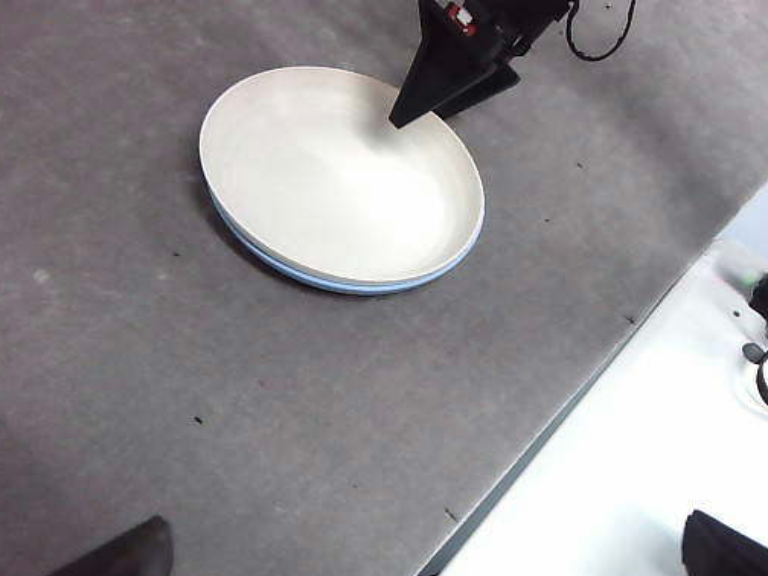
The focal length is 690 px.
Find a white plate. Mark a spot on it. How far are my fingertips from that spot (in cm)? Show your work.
Where the fingertips would meet: at (436, 532), depth ≈ 12.3 cm
White plate: at (352, 198), depth ≈ 50.5 cm
Ahead = object depth − fingertip depth = 50.5 − 12.3 = 38.2 cm
Right of the fingertips ≈ -5.8 cm
Down from the fingertips ≈ -15.2 cm
Distance = √(ahead² + right² + down²) = √(38.2² + (-5.8)² + (-15.2)²) = 41.5 cm
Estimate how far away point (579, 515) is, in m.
0.430
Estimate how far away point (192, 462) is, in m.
0.388
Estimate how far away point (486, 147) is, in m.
0.585
